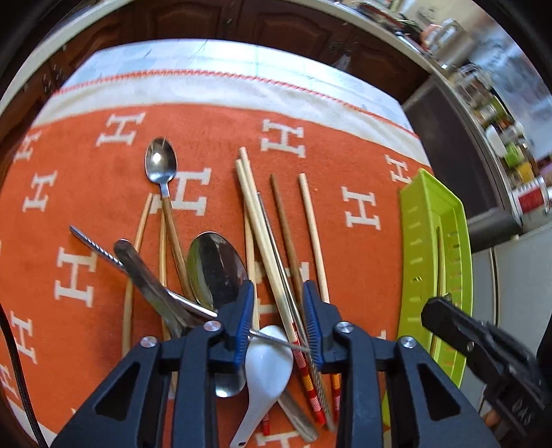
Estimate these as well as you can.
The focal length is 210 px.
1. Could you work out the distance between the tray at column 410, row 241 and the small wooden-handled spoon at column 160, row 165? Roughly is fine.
257 mm
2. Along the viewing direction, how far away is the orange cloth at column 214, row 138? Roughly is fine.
179 mm
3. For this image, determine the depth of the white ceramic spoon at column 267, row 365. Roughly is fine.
123 mm
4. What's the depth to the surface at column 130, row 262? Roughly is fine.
94 mm
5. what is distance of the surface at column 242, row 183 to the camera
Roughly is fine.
165 mm
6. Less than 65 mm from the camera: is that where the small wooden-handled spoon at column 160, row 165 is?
nope
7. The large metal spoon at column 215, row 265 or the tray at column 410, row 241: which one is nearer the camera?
the large metal spoon
